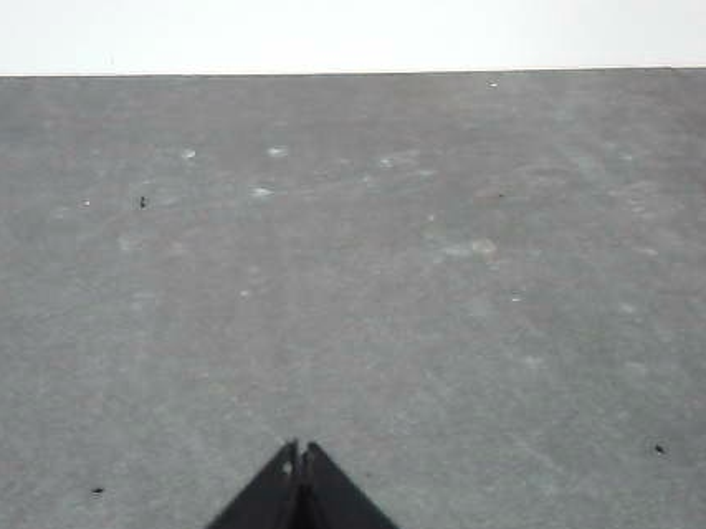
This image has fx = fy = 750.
Question: 0.5 meters: is pixel (x=601, y=430) farther than that from the camera?
Answer: no

Question: I need to know which is nearer the camera, pixel (x=305, y=266) or pixel (x=584, y=9).
Answer: pixel (x=305, y=266)

Question: Estimate the distance from the camera to pixel (x=634, y=68).
Answer: I'd estimate 0.789 meters.

Question: Estimate how far from the lens pixel (x=27, y=91) is.
Answer: 0.645 meters.

Question: From where the camera sits, does pixel (x=78, y=270) lie nearer than pixel (x=28, y=139)?
Answer: yes

Question: Roughly how far is pixel (x=305, y=266) from pixel (x=601, y=430) in the actual scene?
Answer: 0.177 meters or so.

Question: Estimate the true distance between pixel (x=28, y=139) and pixel (x=27, y=91).
Answer: Roughly 0.116 meters.

